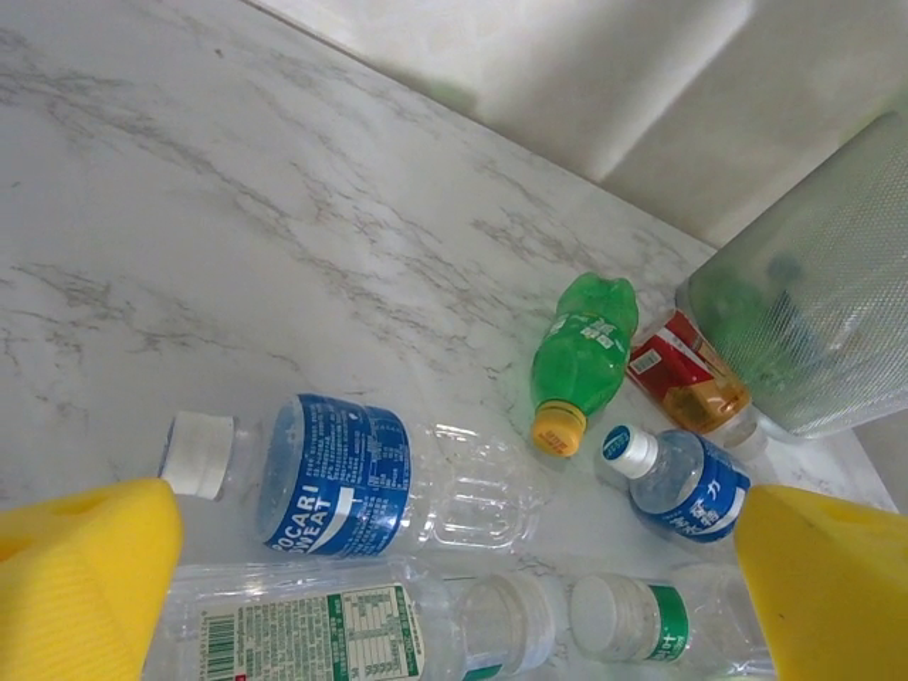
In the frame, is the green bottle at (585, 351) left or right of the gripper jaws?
right
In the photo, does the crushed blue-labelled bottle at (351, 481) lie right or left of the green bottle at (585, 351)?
left
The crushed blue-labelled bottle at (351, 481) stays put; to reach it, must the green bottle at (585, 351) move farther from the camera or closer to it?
closer
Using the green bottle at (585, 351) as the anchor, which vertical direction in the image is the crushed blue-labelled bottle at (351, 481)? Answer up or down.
down
